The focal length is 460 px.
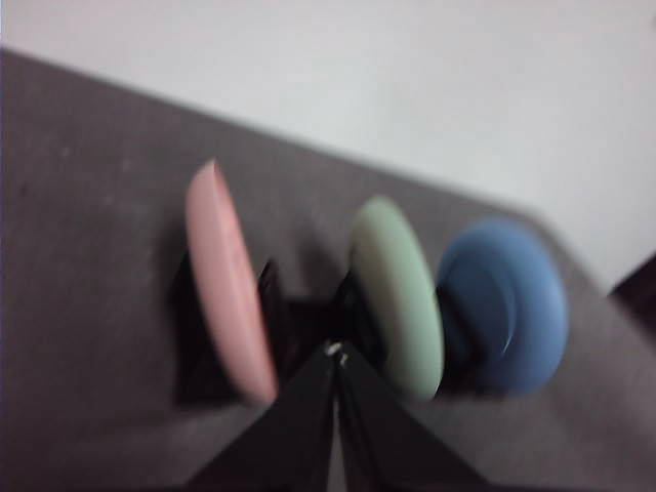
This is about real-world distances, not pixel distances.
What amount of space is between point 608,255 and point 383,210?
1.14 meters

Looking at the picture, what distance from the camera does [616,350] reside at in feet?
2.73

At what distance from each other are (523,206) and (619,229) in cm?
37.4

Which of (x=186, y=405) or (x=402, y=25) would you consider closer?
(x=186, y=405)

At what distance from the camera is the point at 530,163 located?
0.99m

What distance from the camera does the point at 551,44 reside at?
2.620 feet

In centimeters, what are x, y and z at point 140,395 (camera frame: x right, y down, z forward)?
(-15.5, 11.8, 37.2)

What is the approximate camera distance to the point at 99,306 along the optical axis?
409mm

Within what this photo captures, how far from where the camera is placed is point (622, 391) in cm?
73.9

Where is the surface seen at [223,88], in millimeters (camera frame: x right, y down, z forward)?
(-173, -244, 721)

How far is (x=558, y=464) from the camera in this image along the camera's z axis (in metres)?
0.55

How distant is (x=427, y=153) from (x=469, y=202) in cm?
17.2

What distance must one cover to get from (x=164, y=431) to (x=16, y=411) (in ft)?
0.33

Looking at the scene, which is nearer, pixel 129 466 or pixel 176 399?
pixel 129 466

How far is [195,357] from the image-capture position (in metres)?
0.35

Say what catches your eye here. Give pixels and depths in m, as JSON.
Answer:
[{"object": "pink plate", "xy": [231, 288], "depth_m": 0.286}]

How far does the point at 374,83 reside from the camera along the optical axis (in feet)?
2.54

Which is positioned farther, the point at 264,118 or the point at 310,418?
the point at 264,118
